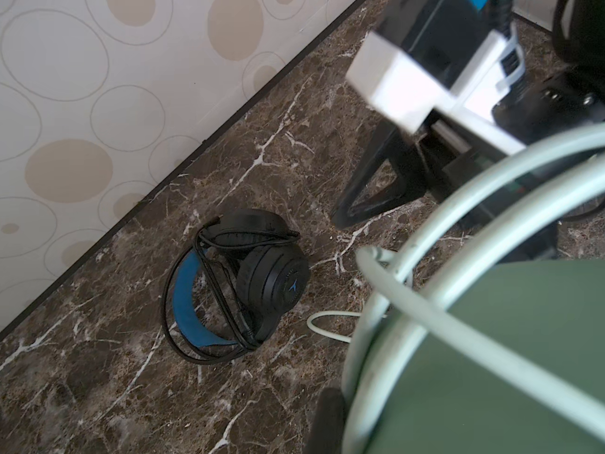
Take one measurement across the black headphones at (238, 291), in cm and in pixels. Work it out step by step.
Actual size ≈ 17.0 cm
Edges: (186, 250), (277, 323)
Size in pixels = √((277 - 186)² + (323 - 250)²) = 117 px
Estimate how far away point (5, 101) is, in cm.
37.6
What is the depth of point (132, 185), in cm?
55.6
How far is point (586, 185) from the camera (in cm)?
6.1
